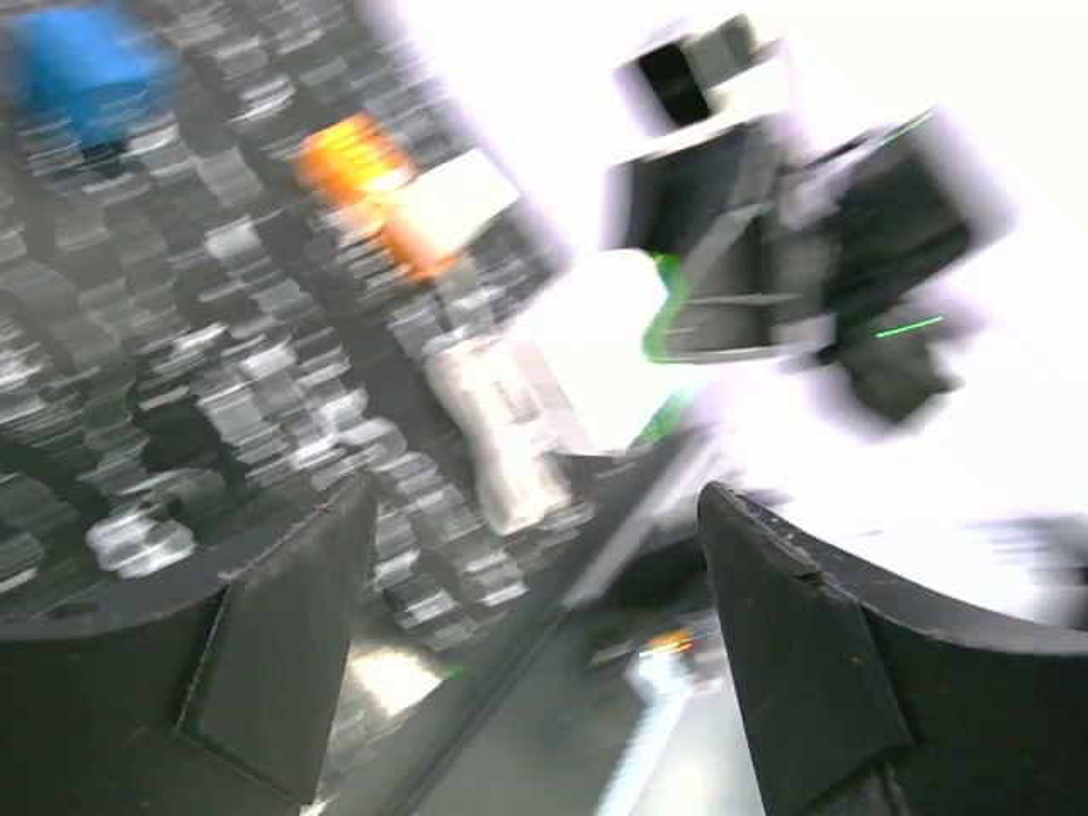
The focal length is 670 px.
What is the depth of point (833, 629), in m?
0.084
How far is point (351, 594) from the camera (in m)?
0.133
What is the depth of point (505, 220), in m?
0.741
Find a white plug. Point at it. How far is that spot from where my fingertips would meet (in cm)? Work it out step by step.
Where the fingertips would meet: pixel (537, 500), depth ≈ 14.9 cm
White plug: pixel (473, 381), depth ≈ 57.4 cm
Forward = object depth − fingertip depth = 57.4 − 14.9 = 42.5 cm
Right of the fingertips ≈ -6.1 cm
Down from the fingertips ≈ -4.7 cm
Straight-line distance = √(forward² + right² + down²) = √(42.5² + (-6.1)² + (-4.7)²) = 43.2 cm
